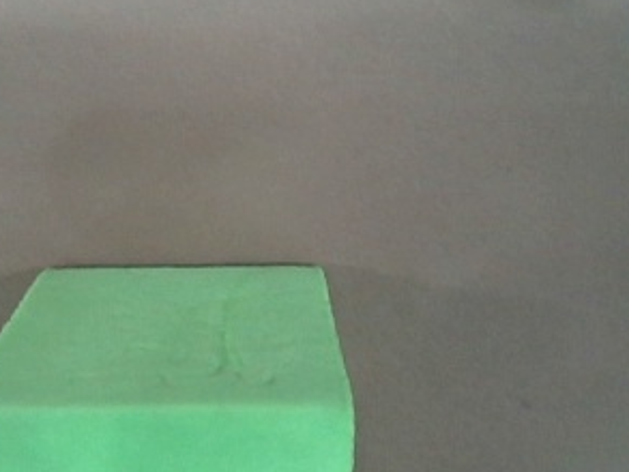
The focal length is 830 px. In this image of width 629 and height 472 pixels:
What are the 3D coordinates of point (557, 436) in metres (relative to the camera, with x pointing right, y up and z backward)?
(0.055, -0.046, -0.201)

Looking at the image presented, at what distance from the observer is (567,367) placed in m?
0.19

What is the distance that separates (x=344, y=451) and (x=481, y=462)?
86 millimetres

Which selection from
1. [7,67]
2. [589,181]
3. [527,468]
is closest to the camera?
[7,67]

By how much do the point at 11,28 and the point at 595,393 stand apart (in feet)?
0.49

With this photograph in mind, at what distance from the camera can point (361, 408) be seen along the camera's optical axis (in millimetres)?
193

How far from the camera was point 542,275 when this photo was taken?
0.601 ft

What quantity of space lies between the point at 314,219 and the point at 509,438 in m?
0.07

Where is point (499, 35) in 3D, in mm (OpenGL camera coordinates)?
(34, 38, -161)

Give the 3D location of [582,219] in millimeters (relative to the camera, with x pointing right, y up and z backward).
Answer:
(55, 3, -179)

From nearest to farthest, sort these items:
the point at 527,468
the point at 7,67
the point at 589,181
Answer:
the point at 7,67
the point at 589,181
the point at 527,468

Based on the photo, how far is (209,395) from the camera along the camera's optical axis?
125mm

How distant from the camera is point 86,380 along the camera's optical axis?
0.13 meters

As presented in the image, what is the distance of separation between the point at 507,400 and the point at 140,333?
9.2 centimetres

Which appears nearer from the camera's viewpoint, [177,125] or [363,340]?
[177,125]

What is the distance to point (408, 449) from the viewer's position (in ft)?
0.65

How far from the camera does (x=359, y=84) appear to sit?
163 mm

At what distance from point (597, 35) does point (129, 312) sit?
0.10m

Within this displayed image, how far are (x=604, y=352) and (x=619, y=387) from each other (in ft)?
0.03

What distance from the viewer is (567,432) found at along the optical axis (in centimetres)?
20.1

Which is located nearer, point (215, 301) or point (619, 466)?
point (215, 301)

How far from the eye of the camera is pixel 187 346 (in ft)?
0.46
